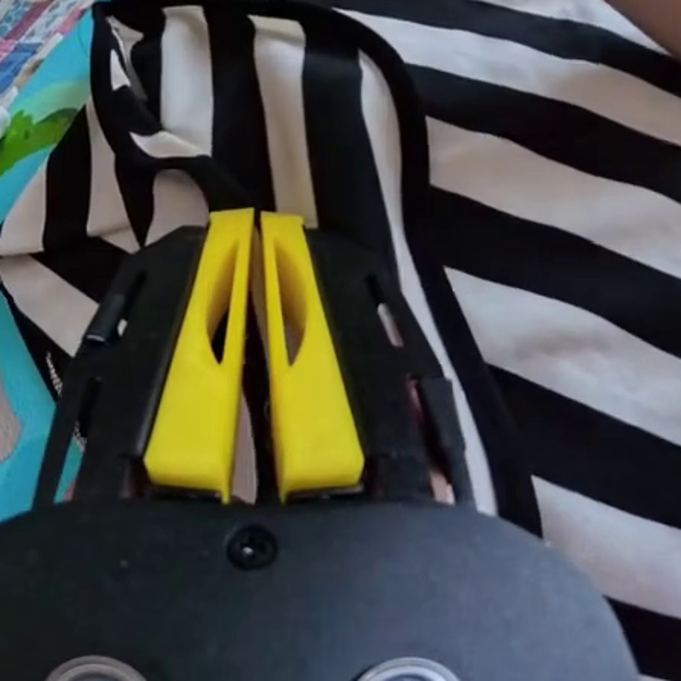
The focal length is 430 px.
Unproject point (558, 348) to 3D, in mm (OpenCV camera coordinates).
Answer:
(91, 8, 173)

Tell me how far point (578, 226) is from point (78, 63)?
420 millimetres

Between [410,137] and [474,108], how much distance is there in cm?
4.0

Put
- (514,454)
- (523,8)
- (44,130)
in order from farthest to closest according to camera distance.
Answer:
(44,130)
(523,8)
(514,454)

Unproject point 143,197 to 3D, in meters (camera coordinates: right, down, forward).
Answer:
(-0.111, -0.077, 0.214)

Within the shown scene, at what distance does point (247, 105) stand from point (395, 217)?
0.113 metres

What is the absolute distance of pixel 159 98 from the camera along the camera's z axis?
22.3cm

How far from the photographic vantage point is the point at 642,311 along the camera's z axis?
6.64 inches

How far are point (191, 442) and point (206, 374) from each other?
0.55 inches

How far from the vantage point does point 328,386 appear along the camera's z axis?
8.0cm

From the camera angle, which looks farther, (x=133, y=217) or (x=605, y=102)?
(x=133, y=217)

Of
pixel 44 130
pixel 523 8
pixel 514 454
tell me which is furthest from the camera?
pixel 44 130

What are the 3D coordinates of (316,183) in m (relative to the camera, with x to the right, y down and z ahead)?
(-0.011, -0.076, 0.199)

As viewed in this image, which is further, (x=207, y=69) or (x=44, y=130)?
(x=44, y=130)

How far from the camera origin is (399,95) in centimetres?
20.1

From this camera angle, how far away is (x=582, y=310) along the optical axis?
6.83 inches

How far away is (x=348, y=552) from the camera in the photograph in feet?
0.185

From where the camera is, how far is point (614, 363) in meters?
0.168

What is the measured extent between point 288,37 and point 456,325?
0.647 ft

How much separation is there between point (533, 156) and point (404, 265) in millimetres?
87

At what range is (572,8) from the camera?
0.192 m

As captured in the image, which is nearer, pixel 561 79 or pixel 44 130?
pixel 561 79

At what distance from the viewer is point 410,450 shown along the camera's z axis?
0.074 metres
